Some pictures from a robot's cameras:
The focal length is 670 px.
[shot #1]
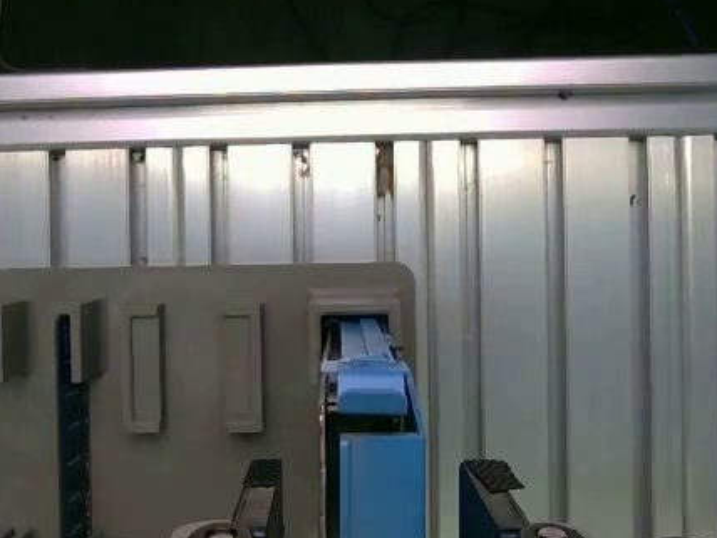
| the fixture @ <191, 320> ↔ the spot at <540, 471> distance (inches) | 7.0 |
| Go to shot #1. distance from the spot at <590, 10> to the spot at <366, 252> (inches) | 38.1 |
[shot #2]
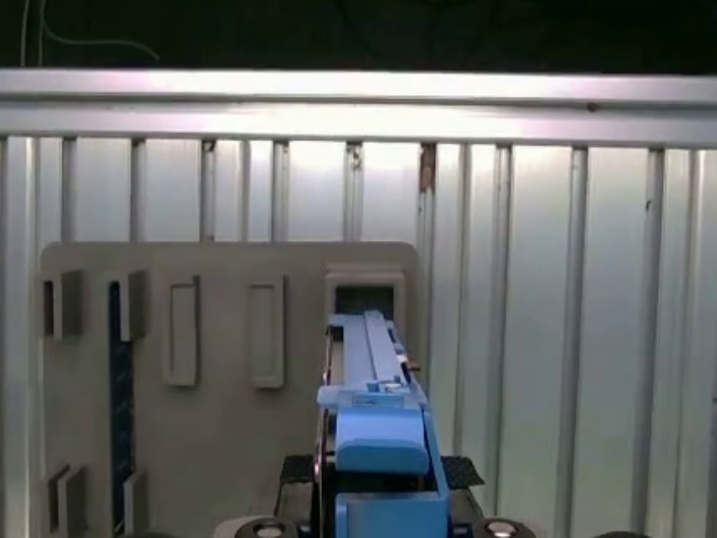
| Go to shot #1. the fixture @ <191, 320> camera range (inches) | 12.1 |
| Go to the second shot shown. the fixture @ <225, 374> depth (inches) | 14.2 |
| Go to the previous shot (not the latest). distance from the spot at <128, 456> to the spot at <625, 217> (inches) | 10.2 |
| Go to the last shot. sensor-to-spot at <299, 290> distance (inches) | 13.9 |
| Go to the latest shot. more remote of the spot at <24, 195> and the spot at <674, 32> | spot at <674, 32> |
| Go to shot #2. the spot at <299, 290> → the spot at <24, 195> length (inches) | 6.5 |
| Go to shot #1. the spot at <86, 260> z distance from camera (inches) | 12.4 |
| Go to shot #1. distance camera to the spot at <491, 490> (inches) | 5.7 |
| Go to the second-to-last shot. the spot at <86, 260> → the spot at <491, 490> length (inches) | 9.4 |
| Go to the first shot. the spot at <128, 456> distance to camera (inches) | 12.3 |
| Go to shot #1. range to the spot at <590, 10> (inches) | 43.2 |
